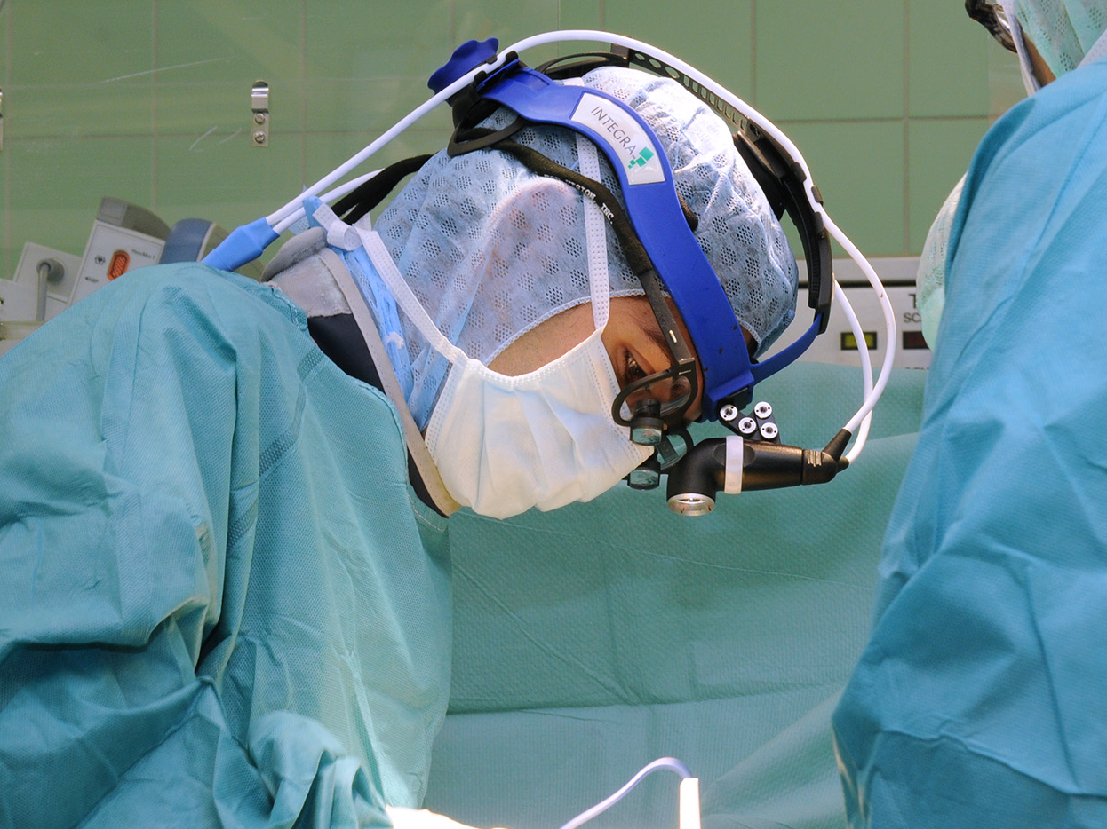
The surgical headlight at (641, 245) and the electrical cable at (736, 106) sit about 127 mm from each other.
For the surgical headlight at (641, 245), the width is 186 mm.
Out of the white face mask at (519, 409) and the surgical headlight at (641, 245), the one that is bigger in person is the surgical headlight.
